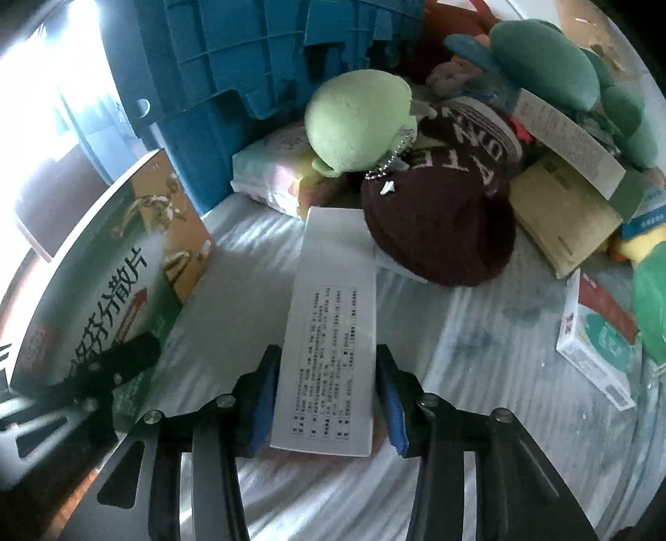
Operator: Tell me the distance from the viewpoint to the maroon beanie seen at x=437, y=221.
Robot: 11 cm
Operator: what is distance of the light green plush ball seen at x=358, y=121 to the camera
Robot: 11 cm
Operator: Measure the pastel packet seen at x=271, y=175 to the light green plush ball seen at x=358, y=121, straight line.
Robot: 7 cm
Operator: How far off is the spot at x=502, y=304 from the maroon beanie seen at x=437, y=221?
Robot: 8 cm
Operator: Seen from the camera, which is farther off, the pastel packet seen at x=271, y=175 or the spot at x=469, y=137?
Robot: the pastel packet seen at x=271, y=175
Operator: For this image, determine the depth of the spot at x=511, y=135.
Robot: 13 cm
